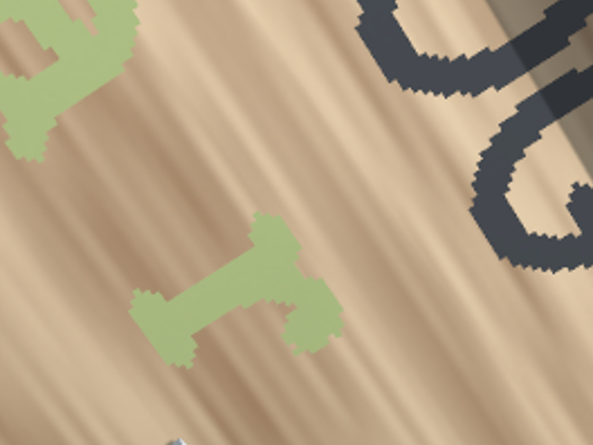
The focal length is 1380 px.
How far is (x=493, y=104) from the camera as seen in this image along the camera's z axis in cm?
11.7

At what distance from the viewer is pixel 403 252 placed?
120mm

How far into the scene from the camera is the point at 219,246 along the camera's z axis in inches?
4.57

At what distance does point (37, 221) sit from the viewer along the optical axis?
0.367 feet
